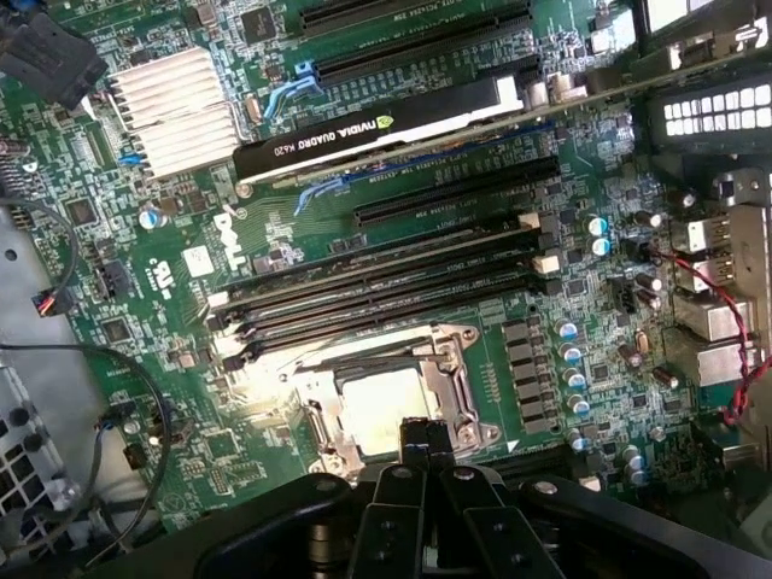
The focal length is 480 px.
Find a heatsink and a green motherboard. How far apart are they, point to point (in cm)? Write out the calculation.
Heatsink: at (173, 107), depth ≈ 19.7 cm
Green motherboard: at (247, 439), depth ≈ 25.2 cm
Gap in the image plane ≈ 15.6 cm
Depth gap = 25.2 − 19.7 = 5.5 cm
Total distance = √(gap in the image plane² + depth gap²) = √(15.6² + 5.5²) = 16.5 cm
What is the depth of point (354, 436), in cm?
24.1
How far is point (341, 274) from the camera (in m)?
0.21
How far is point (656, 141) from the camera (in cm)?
20.2
